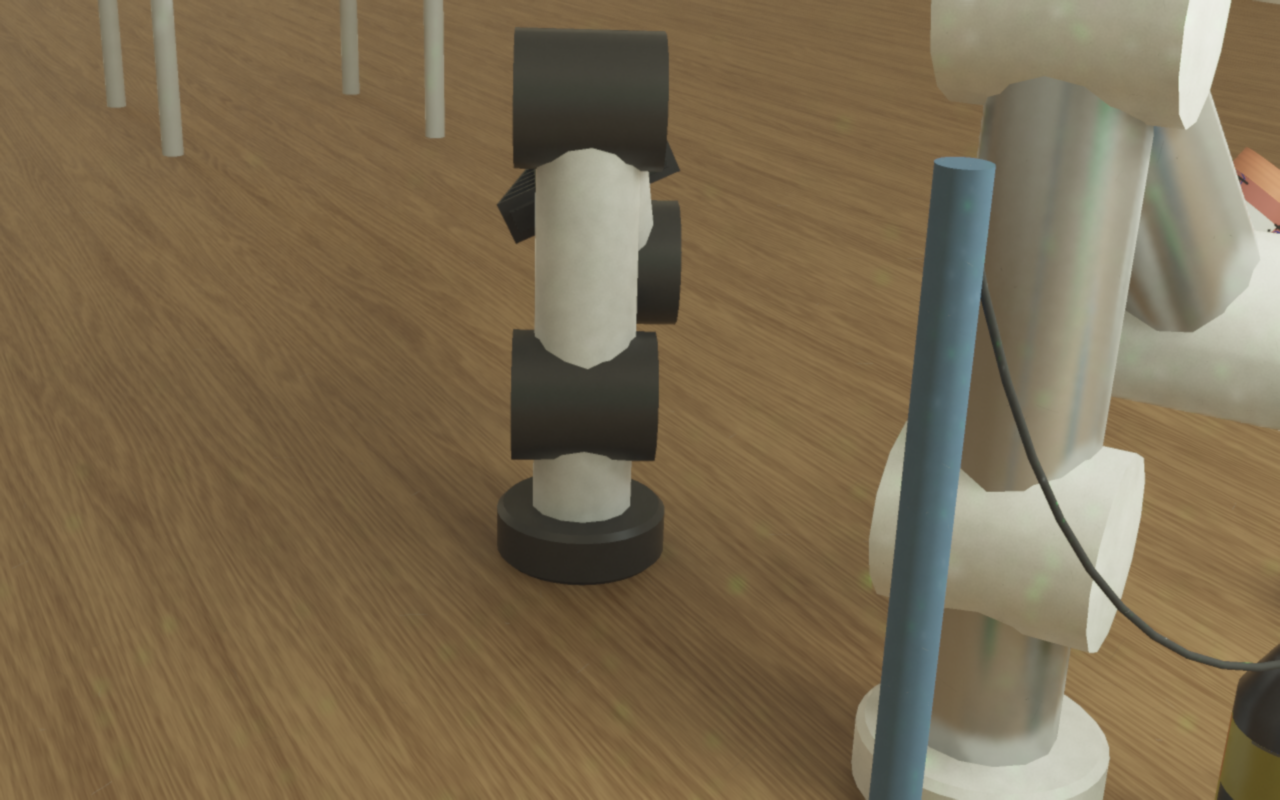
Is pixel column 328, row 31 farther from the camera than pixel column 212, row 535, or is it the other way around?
pixel column 328, row 31
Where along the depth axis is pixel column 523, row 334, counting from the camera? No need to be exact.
approximately 97 cm
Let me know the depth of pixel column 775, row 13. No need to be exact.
approximately 382 cm
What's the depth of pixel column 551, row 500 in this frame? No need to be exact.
approximately 98 cm
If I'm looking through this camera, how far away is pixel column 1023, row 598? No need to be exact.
approximately 69 cm
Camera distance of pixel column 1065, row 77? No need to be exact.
approximately 64 cm
